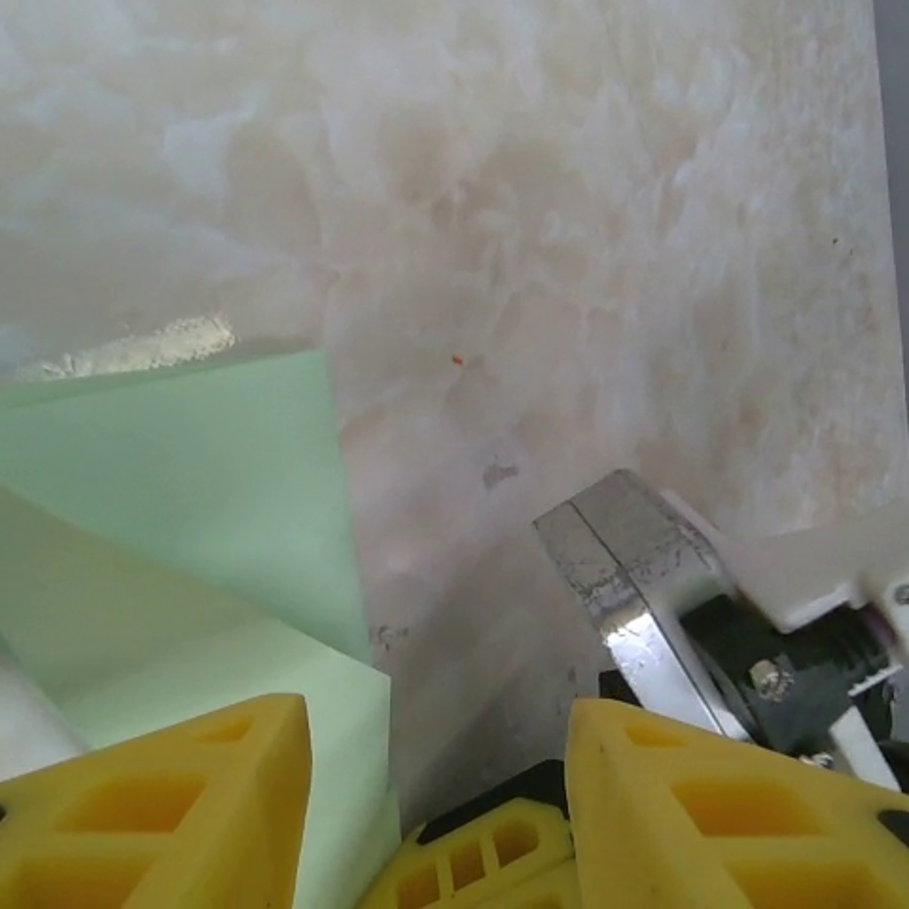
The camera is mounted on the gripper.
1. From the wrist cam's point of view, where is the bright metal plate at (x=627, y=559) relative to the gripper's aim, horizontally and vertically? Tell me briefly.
Approximately 2.9 centimeters right and 0.7 centimeters up.
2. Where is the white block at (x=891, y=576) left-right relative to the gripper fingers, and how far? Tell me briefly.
6.2 centimeters right.
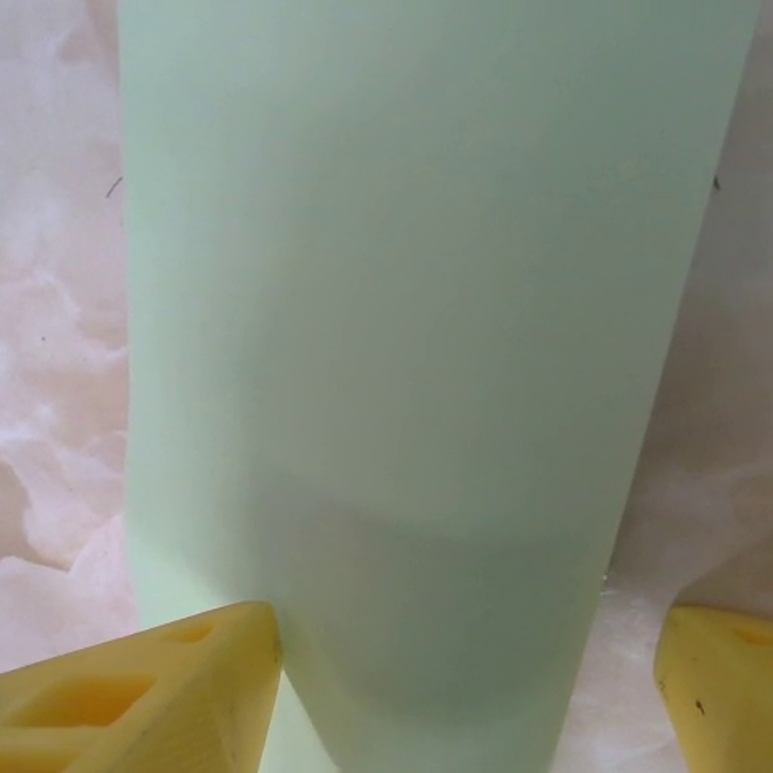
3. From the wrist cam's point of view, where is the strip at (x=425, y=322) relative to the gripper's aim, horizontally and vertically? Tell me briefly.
Approximately 0.7 centimeters left and 4.4 centimeters up.
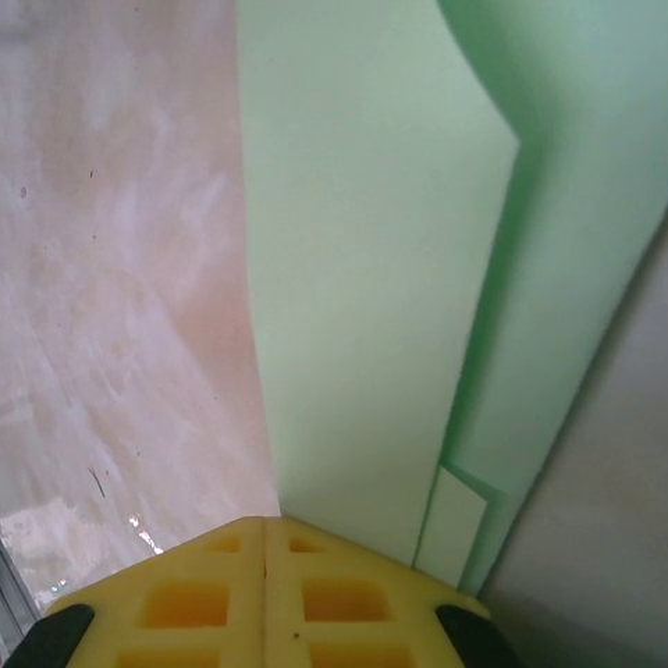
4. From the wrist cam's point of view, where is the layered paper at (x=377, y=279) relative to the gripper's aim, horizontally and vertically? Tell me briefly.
Approximately 1.3 centimeters right and 5.0 centimeters up.
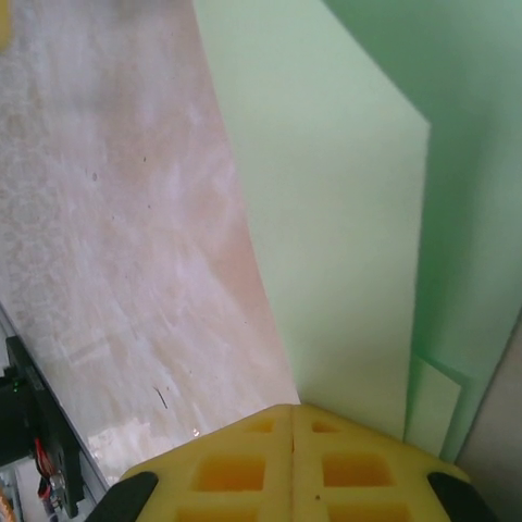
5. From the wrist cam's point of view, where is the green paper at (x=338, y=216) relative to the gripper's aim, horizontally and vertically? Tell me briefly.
Approximately 0.7 centimeters right and 4.8 centimeters up.
